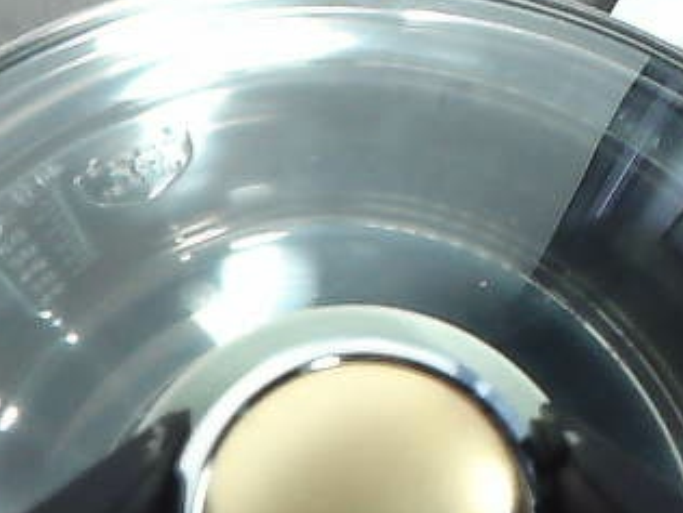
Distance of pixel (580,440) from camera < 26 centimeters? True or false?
true
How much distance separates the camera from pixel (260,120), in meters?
0.198 meters
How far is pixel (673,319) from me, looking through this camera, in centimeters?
19.8 centimeters
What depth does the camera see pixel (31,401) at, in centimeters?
20.8 centimeters
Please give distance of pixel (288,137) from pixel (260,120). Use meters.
0.007 meters
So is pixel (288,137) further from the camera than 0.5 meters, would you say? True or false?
false
